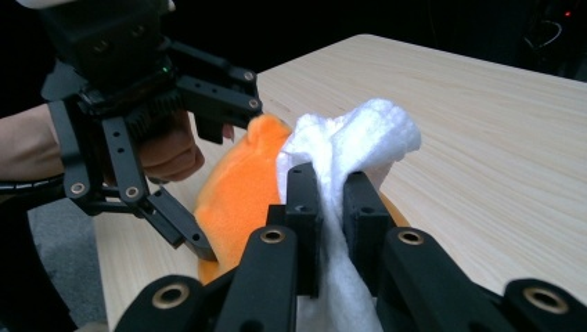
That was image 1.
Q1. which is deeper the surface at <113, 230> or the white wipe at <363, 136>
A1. The surface at <113, 230>

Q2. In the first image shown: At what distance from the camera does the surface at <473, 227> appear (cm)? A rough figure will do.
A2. 25cm

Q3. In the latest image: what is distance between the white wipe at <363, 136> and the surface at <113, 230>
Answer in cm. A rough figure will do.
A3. 32cm

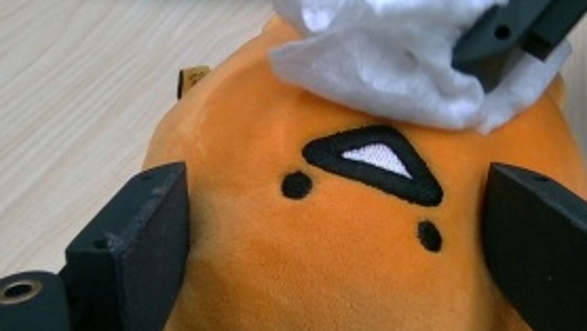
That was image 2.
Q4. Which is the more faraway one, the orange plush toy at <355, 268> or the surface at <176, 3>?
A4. The surface at <176, 3>

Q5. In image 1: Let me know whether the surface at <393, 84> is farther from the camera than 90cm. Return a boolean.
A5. False

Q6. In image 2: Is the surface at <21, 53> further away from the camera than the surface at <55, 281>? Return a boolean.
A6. True

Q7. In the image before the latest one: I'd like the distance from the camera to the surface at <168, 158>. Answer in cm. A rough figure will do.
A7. 20cm

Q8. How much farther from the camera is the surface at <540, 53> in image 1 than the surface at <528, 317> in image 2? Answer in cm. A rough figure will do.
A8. 134cm

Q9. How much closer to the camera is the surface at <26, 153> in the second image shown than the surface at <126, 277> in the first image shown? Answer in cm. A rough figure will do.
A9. 6cm

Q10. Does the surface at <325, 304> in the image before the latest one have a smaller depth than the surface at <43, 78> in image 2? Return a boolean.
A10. True

